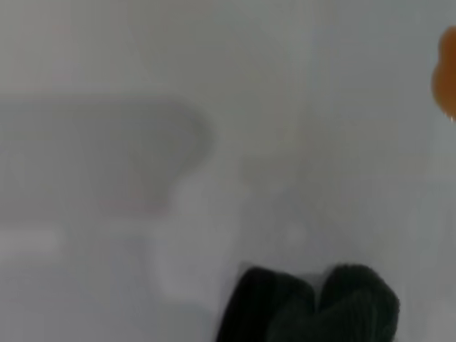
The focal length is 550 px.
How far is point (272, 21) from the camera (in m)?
0.249
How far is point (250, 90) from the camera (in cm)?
24.0
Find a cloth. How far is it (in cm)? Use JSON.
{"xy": [311, 306], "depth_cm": 22.2}
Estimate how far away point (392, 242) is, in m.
0.233
